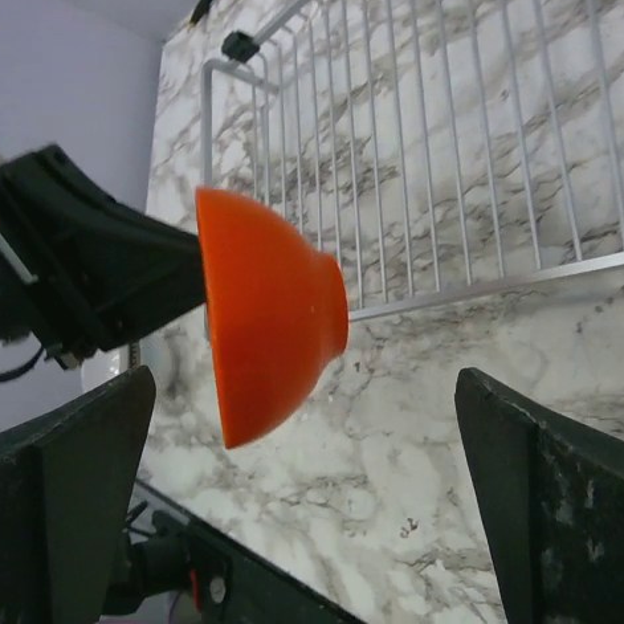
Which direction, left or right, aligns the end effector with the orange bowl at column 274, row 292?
left
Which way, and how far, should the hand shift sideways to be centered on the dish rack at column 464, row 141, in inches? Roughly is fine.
right by 5 in
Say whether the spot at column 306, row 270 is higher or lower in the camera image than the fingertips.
higher
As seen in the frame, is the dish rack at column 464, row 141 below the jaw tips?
no
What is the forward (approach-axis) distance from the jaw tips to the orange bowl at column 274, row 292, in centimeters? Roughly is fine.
4 cm
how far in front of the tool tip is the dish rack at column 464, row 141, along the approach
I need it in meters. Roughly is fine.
0.27 m
